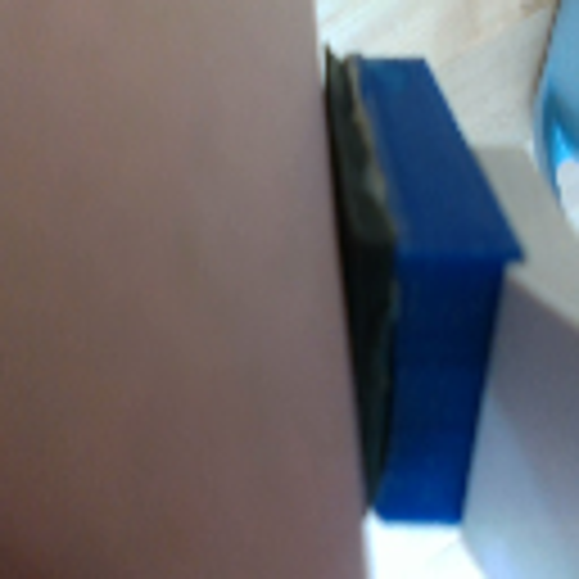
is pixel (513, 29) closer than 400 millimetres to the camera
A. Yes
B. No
A.

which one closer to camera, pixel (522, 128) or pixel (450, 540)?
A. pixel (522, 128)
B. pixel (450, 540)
A.

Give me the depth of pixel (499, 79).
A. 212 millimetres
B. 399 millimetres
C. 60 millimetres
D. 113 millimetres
A.

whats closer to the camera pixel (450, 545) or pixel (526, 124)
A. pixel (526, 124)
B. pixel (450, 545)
A.

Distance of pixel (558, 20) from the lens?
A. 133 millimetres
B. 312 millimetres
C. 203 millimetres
C.

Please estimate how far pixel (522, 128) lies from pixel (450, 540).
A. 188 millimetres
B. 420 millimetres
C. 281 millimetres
A.

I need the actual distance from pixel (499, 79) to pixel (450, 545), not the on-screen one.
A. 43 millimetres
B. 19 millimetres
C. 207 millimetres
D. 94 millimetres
C.

